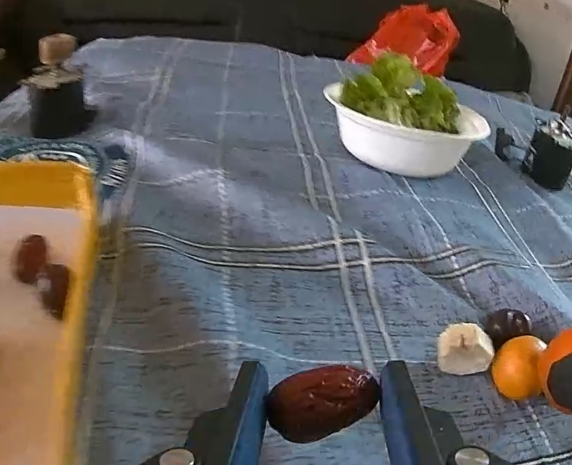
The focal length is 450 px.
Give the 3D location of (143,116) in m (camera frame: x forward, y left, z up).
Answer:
(0.413, 0.141, 0.114)

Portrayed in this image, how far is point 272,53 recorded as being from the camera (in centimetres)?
63.3

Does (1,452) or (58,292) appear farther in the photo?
(58,292)

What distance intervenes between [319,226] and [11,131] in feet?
1.025

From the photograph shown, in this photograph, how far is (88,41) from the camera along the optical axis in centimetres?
135.5

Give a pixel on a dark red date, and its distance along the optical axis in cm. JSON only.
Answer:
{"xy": [323, 402], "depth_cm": 10.6}

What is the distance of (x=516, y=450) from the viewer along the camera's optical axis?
7.03 inches

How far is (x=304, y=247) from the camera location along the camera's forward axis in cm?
28.1

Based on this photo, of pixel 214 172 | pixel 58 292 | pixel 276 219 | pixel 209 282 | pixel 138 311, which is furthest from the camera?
pixel 214 172

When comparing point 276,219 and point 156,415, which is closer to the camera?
point 156,415

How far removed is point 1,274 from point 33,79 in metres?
0.229

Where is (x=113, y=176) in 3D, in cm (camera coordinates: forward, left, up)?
(32.2, 13.1, 4.3)

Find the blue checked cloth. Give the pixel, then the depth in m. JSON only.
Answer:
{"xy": [254, 217], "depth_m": 0.298}

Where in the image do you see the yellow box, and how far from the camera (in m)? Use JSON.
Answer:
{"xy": [76, 277], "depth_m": 0.186}

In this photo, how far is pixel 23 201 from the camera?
10.29 inches

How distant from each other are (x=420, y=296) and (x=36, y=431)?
0.219 meters

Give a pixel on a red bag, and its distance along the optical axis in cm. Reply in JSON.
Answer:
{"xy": [411, 38], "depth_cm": 101.7}

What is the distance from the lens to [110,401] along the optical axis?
0.591ft

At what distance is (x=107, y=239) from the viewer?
264mm

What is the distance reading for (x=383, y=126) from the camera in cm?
33.5
